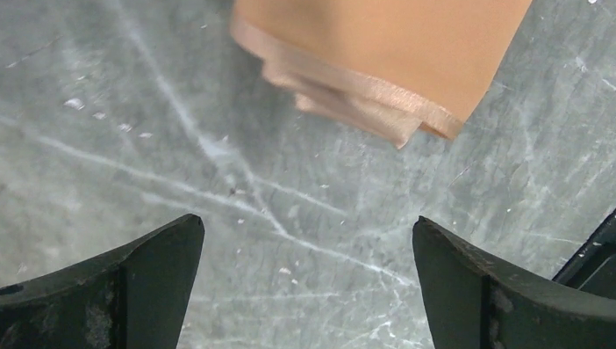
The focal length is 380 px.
Between pixel column 284, row 178 and pixel column 86, row 2, the one closer to the camera is pixel column 86, row 2.
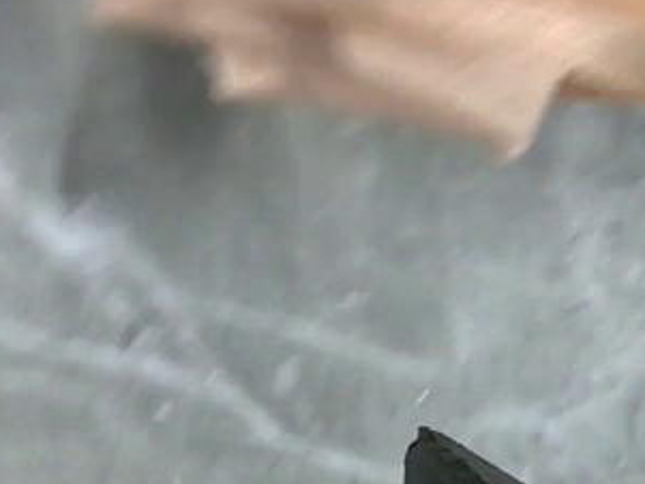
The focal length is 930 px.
Between pixel column 243, row 172 and pixel column 3, row 472, the one closer to the camera is pixel column 243, row 172.
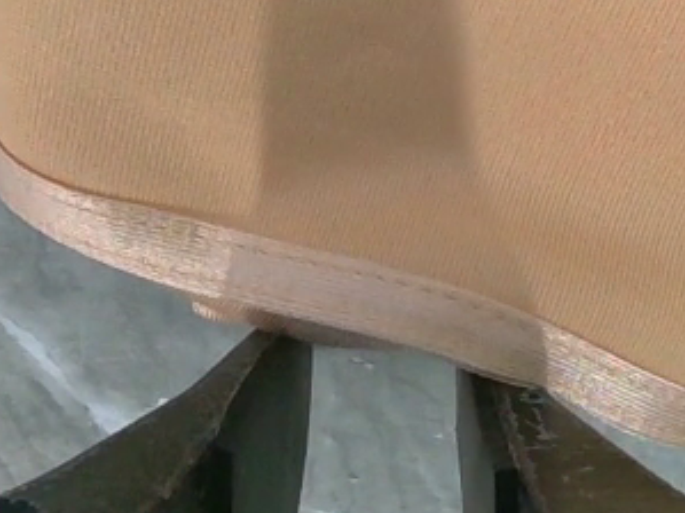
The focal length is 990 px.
Between pixel column 269, row 312 and pixel column 365, row 28, the one closer to the camera is pixel column 365, row 28.
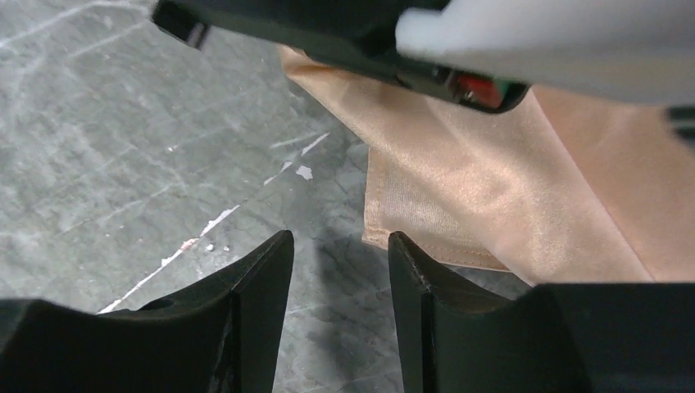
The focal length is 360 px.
Between pixel column 560, row 256 and pixel column 237, row 104, the one closer to the camera is pixel column 560, row 256.
